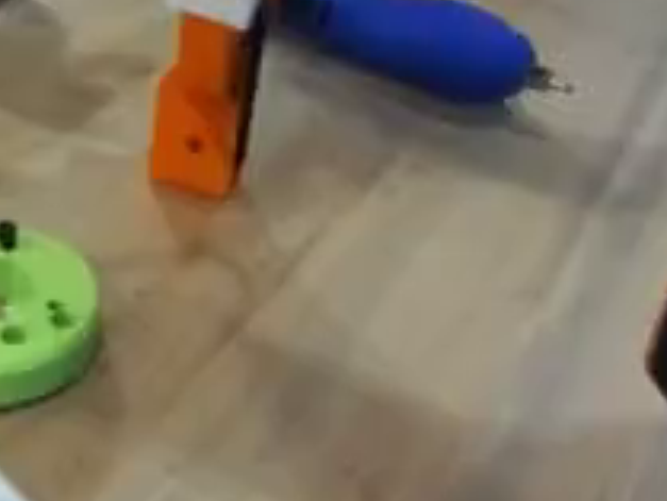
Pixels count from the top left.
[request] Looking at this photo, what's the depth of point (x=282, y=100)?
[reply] About 23.5 in
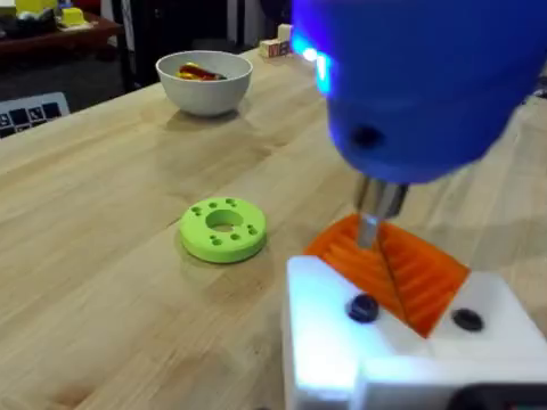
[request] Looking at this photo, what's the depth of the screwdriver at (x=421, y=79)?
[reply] About 2.6 in
